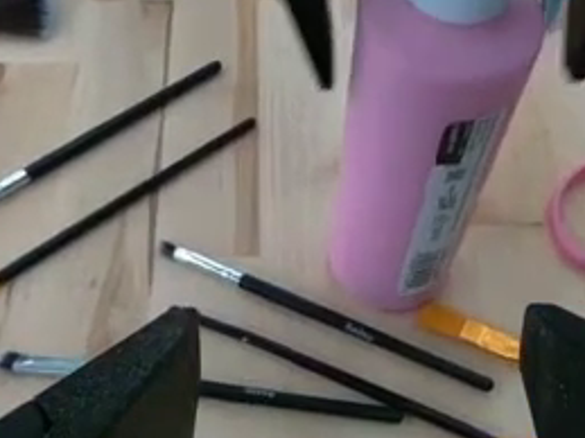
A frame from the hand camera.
Operator: Checking: how far is the pink bottle at 432,100 from my camera right now? [inches] Return JSON.
Robot: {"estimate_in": 7.4}
Operator: In this picture, how far from the camera is the spot at pixel 389,355? [inches] Return JSON.
Robot: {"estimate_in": 11.1}
Operator: What is the depth value of the spot at pixel 75,346? [inches] Return JSON.
Robot: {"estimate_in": 11.1}
Operator: How far does the spot at pixel 172,337 lie from the point of view of this shot? [inches] Return JSON.
Robot: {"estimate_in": 3.6}
Operator: distance from camera to the spot at pixel 93,312? [inches] Return JSON.
Robot: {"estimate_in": 11.4}
Operator: For this photo, is the spot at pixel 398,71 or the spot at pixel 46,226 closer to the camera? Return JSON.
Robot: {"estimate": "spot at pixel 398,71"}
Operator: Estimate depth: the spot at pixel 127,93. [inches] Return JSON.
Robot: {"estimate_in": 13.8}
